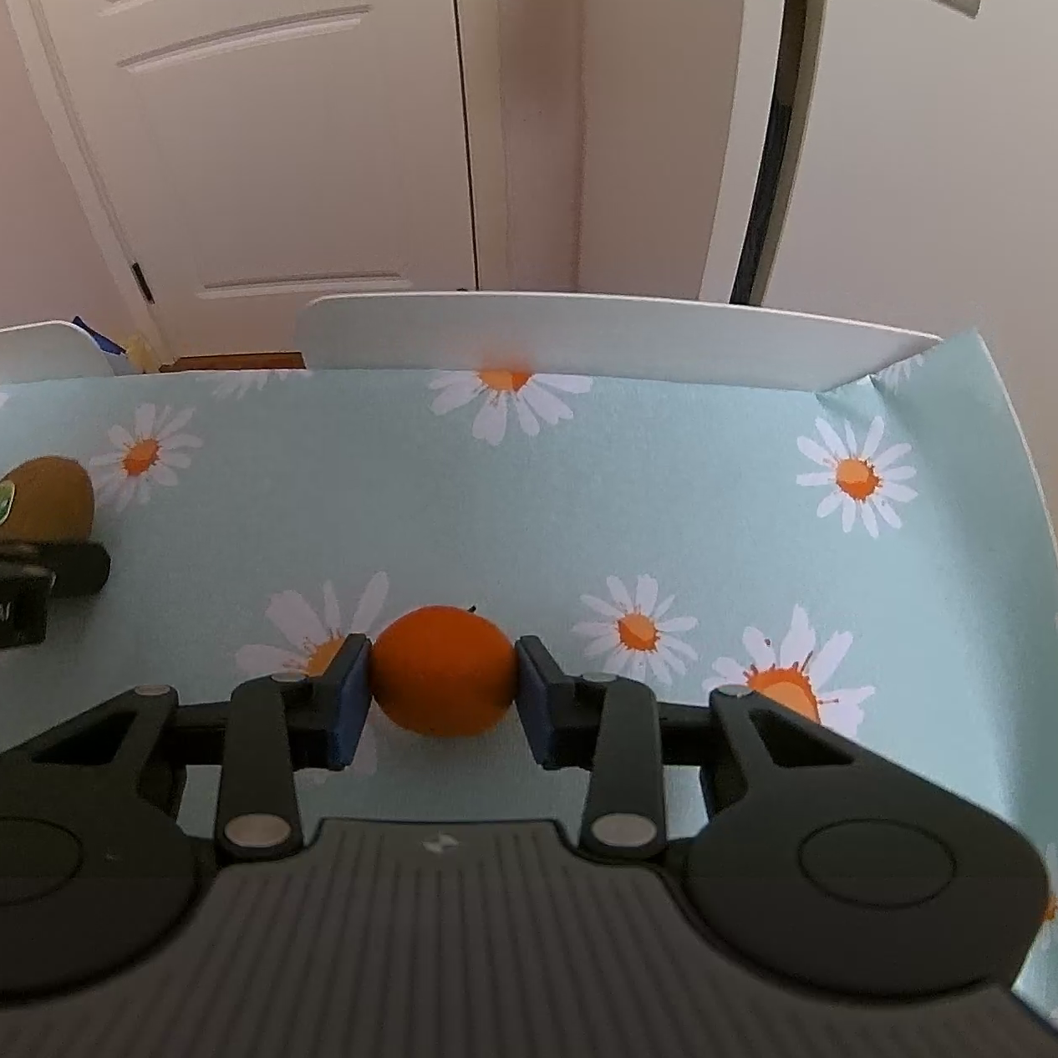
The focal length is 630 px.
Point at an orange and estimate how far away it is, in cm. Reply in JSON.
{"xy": [443, 670], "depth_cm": 12.6}
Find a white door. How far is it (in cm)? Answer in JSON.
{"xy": [297, 139], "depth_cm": 98.7}
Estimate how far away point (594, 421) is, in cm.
22.9
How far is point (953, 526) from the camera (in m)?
0.17
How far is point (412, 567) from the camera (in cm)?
20.2
